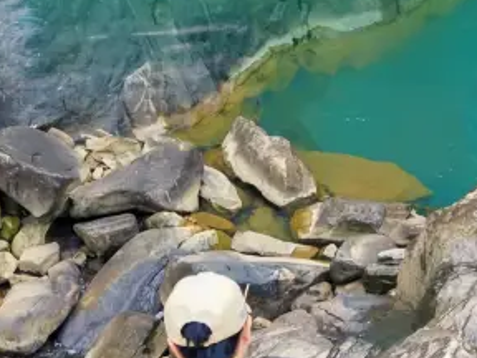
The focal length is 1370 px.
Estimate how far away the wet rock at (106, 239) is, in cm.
752.3
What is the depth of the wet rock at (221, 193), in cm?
779.7
